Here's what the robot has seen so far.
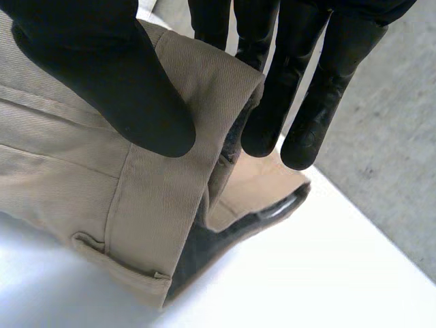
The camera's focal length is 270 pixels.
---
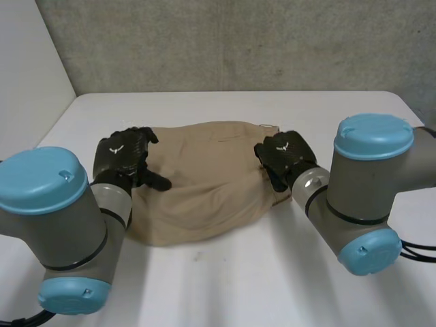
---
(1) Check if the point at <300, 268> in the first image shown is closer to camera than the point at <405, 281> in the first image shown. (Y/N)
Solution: Y.
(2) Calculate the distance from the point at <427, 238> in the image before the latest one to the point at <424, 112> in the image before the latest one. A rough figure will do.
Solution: About 247 mm.
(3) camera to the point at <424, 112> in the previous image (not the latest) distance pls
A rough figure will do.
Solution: About 505 mm.
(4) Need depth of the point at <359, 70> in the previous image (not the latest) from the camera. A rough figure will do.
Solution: About 559 mm.
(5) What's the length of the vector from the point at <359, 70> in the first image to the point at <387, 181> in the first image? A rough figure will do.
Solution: About 238 mm.
